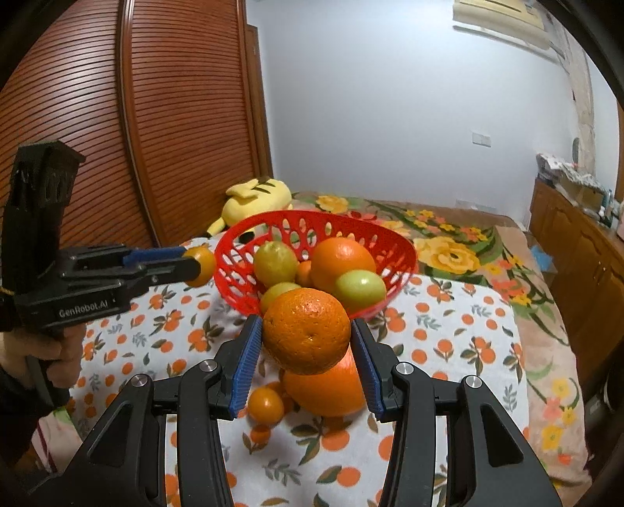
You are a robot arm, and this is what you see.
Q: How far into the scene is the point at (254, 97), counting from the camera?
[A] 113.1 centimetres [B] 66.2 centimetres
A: A
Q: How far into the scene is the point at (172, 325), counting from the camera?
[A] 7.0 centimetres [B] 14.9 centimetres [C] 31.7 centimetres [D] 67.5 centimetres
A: C
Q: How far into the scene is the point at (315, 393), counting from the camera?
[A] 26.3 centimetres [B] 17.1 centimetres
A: B
